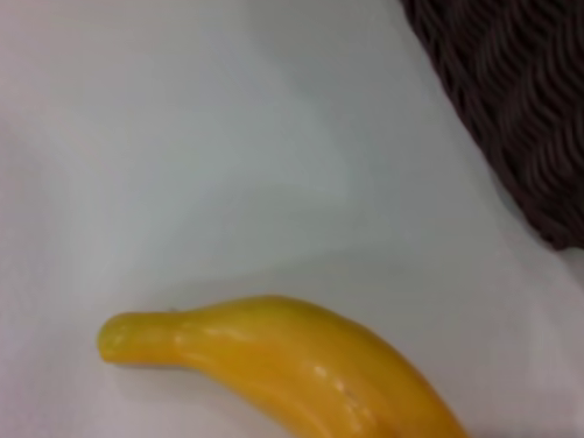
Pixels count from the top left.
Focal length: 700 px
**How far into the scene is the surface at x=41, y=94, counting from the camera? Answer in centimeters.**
About 25.7 centimeters.

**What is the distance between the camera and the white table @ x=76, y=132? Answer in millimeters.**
Close to 253 millimeters.

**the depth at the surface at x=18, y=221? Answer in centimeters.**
The surface at x=18, y=221 sits about 24.1 centimeters away.

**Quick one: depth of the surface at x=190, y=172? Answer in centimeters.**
I'd say 25.1 centimeters.

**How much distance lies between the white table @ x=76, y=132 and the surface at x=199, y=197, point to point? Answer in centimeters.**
About 5.0 centimeters apart.

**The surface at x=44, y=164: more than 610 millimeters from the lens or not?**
No.

